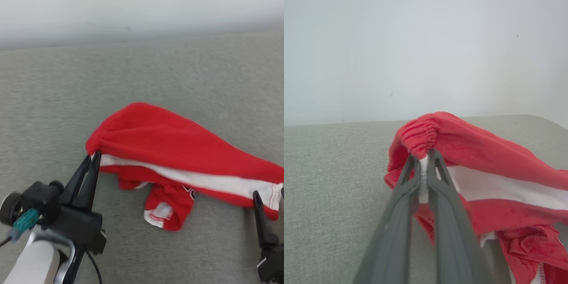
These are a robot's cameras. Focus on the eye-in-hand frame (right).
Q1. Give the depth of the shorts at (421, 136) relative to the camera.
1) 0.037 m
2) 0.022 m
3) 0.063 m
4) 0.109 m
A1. 4

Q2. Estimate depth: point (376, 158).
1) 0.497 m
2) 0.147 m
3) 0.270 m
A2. 3

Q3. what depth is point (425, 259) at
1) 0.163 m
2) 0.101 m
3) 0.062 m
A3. 1

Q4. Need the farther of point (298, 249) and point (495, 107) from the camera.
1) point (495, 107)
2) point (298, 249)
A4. 1

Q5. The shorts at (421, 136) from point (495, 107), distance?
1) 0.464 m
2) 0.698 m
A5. 2

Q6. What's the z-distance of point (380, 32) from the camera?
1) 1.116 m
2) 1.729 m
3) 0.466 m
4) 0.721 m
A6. 3

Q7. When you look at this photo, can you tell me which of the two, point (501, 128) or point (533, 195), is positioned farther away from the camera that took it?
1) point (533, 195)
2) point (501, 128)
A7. 2

